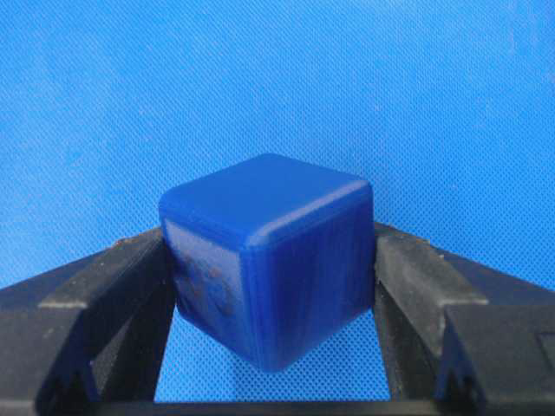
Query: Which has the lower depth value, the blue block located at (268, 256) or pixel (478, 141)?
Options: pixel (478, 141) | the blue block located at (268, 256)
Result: the blue block located at (268, 256)
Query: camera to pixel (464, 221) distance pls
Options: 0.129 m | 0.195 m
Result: 0.195 m
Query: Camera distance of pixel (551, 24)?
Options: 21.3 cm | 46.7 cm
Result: 21.3 cm
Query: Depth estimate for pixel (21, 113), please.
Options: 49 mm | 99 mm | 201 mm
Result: 201 mm
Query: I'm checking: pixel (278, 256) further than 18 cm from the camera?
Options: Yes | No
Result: No
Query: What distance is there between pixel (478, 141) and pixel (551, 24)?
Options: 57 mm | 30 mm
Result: 57 mm
